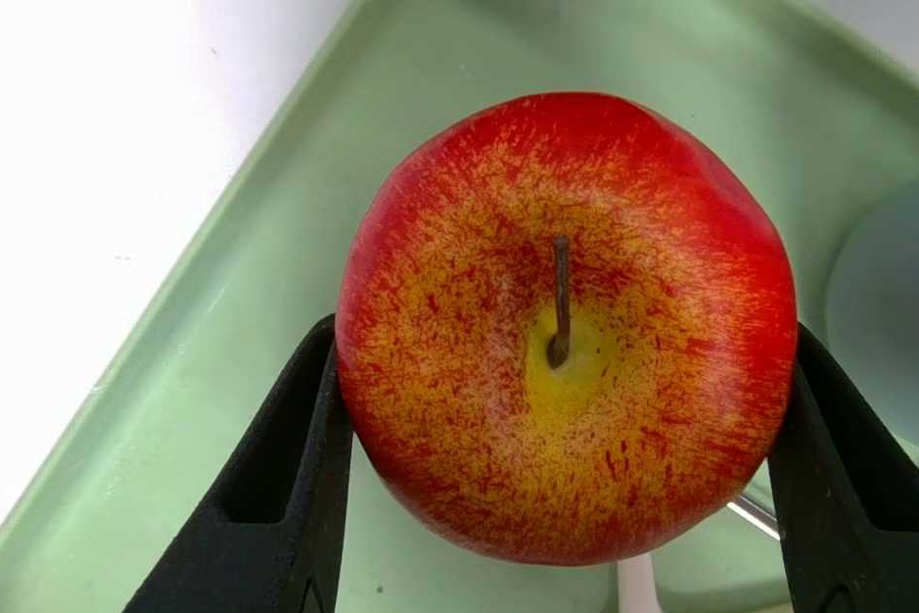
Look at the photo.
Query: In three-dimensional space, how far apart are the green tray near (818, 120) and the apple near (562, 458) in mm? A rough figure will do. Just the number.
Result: 125
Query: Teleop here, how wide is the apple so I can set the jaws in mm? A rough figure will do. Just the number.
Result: 67
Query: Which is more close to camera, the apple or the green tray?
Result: apple
